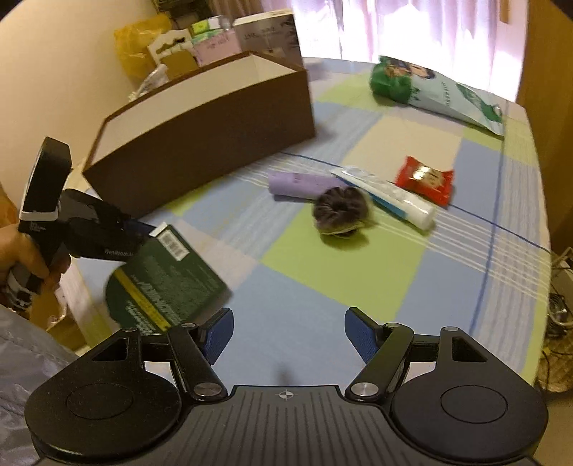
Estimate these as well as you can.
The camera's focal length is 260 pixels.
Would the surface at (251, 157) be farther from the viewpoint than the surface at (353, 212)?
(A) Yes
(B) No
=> A
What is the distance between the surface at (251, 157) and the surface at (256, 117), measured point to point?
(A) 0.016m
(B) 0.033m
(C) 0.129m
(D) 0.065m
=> D
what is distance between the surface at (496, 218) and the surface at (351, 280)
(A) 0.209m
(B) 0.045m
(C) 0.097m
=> A
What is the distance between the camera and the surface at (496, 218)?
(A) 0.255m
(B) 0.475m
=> A
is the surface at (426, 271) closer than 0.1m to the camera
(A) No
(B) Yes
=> A
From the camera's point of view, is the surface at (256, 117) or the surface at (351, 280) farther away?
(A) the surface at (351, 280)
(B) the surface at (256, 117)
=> B
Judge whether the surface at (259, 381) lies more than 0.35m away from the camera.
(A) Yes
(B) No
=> B
